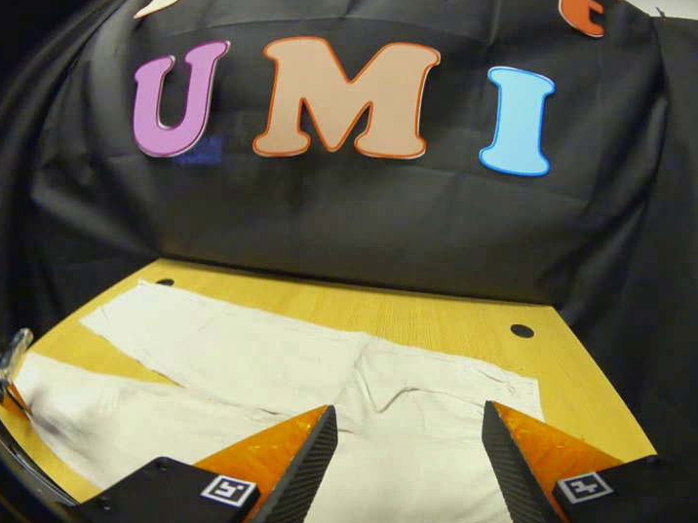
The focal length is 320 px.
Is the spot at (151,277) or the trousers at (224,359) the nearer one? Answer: The trousers at (224,359)
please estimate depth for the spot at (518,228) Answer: 57.7cm
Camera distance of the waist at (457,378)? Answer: 40.9cm
